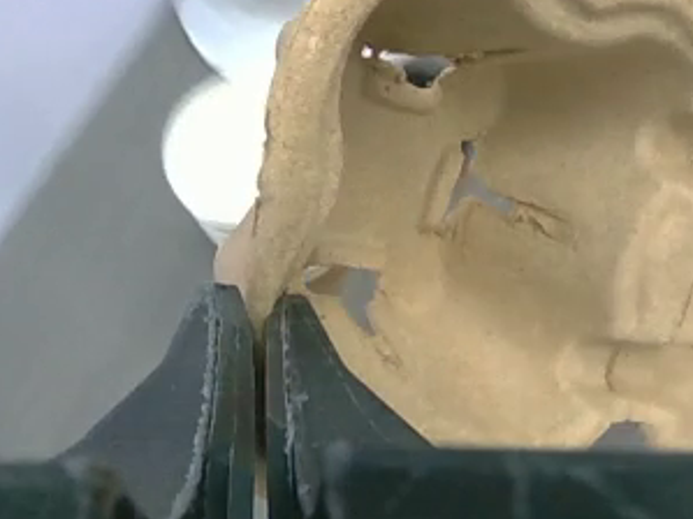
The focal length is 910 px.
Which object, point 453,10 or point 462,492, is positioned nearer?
point 462,492

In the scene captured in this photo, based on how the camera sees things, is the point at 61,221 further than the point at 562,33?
Yes

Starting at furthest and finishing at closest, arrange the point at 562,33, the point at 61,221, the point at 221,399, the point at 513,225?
the point at 61,221
the point at 513,225
the point at 562,33
the point at 221,399

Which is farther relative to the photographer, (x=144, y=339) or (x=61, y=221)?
(x=61, y=221)

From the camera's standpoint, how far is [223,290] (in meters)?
0.139

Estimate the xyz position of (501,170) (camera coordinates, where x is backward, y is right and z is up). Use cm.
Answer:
(-19.4, 3.2, 1.9)

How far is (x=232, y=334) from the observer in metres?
0.118

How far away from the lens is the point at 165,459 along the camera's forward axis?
7.8 centimetres

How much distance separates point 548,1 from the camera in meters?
0.144

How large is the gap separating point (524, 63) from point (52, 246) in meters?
0.622

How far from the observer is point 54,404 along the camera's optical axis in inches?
26.86

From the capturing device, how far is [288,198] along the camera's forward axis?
0.429ft

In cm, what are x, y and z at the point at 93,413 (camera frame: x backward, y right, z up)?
(-67.1, -18.8, -11.4)

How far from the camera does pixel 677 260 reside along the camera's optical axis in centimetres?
18.6

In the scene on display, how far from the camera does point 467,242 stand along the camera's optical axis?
0.199 m

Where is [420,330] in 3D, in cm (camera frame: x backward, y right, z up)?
(-19.6, 1.5, -1.5)

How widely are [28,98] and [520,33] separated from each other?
620 mm

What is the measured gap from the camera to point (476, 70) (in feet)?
0.587

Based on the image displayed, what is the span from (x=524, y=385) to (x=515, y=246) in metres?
0.029

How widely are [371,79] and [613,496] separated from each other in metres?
0.144

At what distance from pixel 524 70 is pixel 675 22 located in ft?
0.101

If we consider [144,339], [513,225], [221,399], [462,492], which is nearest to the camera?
[462,492]

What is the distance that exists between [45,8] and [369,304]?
568mm
